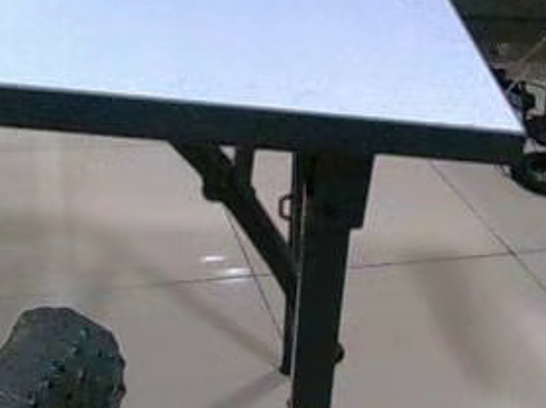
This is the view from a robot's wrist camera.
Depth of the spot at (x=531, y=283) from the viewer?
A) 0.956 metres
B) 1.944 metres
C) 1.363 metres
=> C
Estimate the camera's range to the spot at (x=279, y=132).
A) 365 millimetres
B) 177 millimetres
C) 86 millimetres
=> A
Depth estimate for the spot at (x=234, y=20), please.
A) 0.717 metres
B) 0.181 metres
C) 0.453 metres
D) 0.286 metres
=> C
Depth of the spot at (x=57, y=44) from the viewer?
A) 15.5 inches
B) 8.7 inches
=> A
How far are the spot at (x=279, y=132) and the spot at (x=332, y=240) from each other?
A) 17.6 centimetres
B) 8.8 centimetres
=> B
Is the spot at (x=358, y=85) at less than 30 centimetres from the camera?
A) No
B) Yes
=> A
